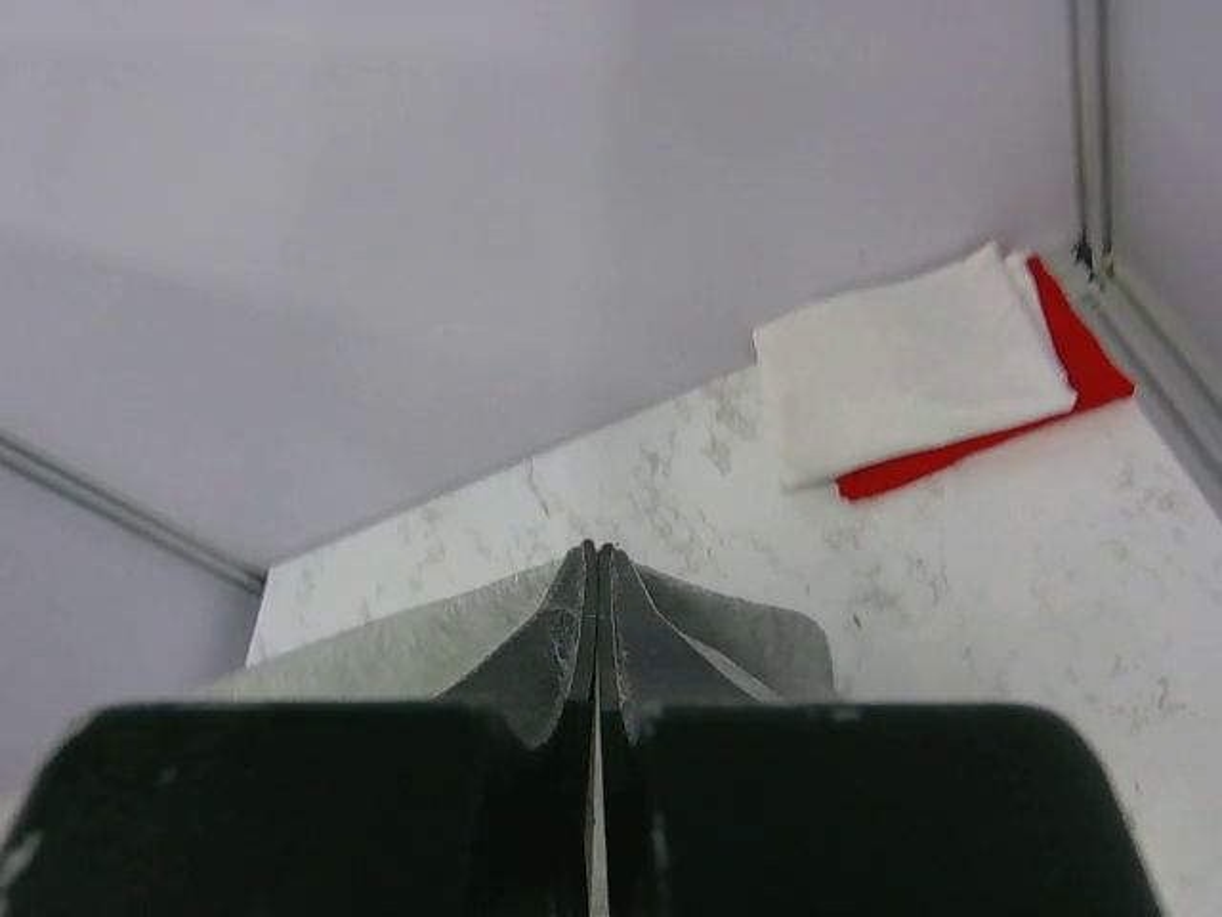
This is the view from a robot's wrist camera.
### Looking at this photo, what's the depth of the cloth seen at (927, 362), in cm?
70.1

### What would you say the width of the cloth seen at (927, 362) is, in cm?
25.6

